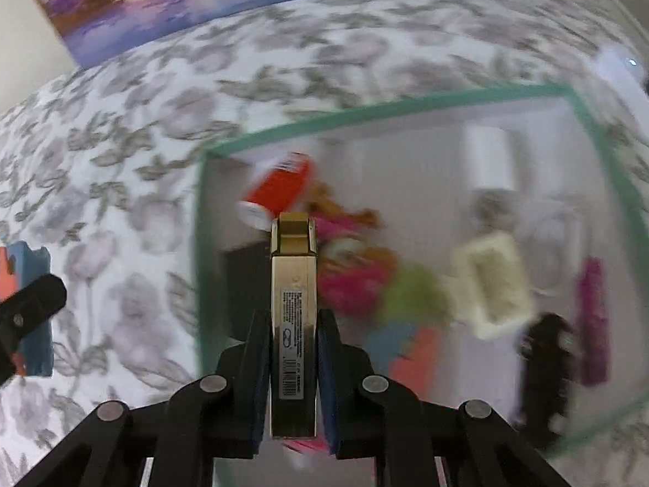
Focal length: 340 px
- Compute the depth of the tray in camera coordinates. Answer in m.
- 0.221 m
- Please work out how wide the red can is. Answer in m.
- 0.025 m
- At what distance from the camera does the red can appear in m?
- 0.192 m
